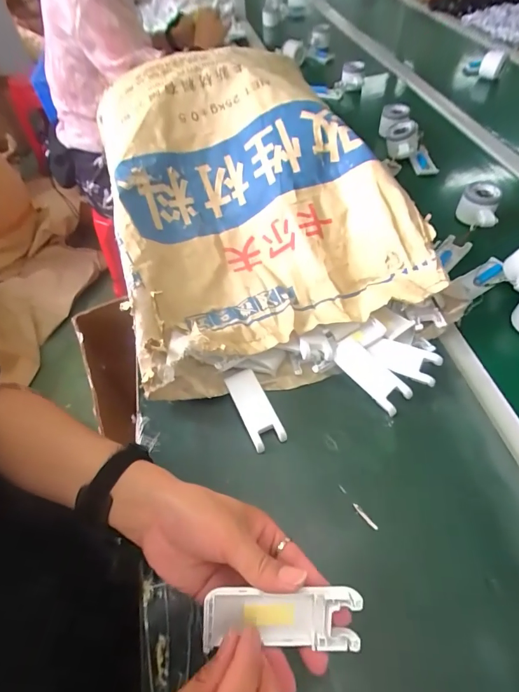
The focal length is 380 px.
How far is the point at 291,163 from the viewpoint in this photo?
1.844ft

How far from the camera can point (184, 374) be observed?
0.475 m

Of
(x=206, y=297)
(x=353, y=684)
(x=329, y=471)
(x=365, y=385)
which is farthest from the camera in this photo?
(x=206, y=297)

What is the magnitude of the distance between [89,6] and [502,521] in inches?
50.16

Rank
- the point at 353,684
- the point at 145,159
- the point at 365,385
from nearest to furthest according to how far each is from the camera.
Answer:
1. the point at 353,684
2. the point at 365,385
3. the point at 145,159

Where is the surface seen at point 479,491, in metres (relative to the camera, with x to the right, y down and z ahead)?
(0.232, 0.153, 0.396)

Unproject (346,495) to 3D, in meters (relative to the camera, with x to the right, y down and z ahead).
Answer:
(0.094, 0.161, 0.404)

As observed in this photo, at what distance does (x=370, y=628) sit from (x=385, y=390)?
23.9cm

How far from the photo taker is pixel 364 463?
42.6 centimetres

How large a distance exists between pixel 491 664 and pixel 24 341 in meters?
1.839

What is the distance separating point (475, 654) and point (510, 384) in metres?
0.372

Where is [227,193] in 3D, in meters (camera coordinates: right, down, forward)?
(-0.053, -0.252, 0.620)

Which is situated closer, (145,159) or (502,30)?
(145,159)

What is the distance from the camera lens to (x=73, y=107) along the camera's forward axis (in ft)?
3.506

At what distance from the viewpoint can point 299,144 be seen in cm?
56.5

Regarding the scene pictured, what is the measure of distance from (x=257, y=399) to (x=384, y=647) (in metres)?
0.264

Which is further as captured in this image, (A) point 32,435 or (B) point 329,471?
(B) point 329,471

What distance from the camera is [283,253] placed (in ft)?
1.845

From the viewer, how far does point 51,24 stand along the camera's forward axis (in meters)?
0.933

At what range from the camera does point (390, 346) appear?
481mm

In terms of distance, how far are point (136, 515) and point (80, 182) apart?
1254 mm

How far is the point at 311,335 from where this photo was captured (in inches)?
19.16

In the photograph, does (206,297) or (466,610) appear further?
(206,297)
